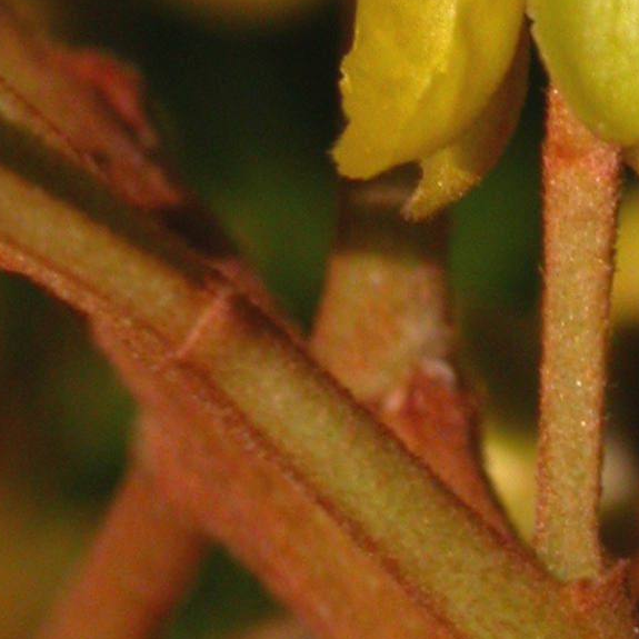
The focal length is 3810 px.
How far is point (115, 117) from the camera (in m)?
0.098
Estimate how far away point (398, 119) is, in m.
0.085
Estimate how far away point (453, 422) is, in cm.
9.8
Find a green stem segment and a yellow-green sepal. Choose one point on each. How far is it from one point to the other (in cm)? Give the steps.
Green stem segment: at (572, 339), depth ~ 8.5 cm
Yellow-green sepal: at (436, 3), depth ~ 8.6 cm
Difference in the image plane ~ 0.8 cm
Depth difference = 8.6 - 8.5 = 0.1 cm
Straight-line distance = sqrt(difference in the image plane**2 + depth difference**2) = sqrt(0.8**2 + 0.1**2) = 0.8 cm
